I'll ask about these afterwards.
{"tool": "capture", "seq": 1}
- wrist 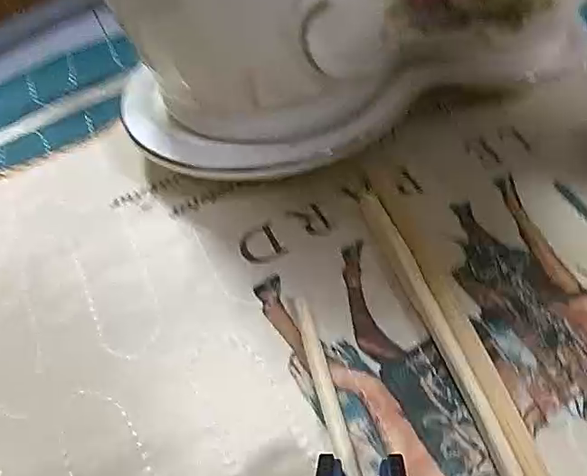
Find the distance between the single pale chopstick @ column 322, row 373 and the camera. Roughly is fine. 14 cm.
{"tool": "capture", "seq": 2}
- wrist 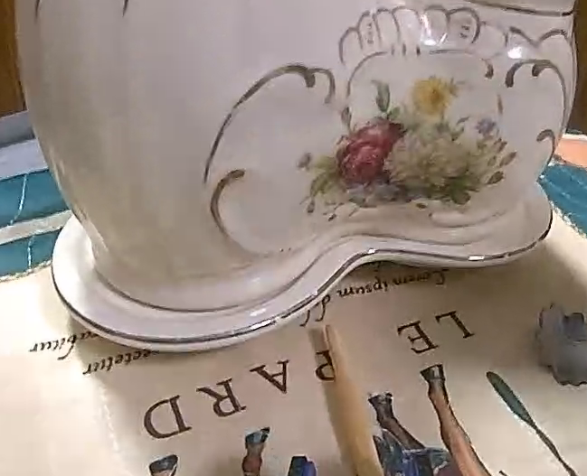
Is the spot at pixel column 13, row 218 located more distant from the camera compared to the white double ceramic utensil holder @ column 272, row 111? Yep.
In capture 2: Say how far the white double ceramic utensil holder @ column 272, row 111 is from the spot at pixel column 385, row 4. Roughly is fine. 4 cm.
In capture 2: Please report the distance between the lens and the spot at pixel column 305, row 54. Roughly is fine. 12 cm.
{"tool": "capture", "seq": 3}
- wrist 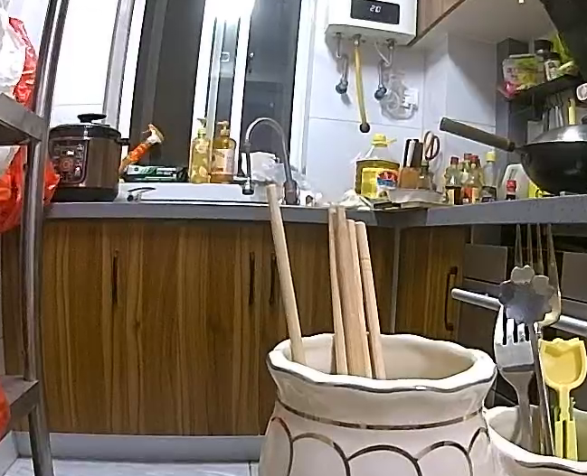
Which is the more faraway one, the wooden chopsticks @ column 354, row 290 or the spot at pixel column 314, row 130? The spot at pixel column 314, row 130.
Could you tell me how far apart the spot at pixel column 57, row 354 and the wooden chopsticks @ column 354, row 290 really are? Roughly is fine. 153 cm.
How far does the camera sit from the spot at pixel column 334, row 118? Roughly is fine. 220 cm.
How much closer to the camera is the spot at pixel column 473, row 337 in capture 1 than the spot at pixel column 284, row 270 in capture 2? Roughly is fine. 2 cm.
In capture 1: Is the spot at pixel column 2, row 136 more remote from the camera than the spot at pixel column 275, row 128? Yep.
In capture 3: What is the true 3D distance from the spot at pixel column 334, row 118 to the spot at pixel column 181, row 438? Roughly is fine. 134 cm.
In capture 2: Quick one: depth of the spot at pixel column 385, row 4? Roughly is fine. 13 cm.
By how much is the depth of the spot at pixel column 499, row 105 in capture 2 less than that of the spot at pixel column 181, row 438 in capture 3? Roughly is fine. 144 cm.
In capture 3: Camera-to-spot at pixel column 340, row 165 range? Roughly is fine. 219 cm.
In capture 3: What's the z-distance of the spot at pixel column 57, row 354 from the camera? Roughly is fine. 154 cm.
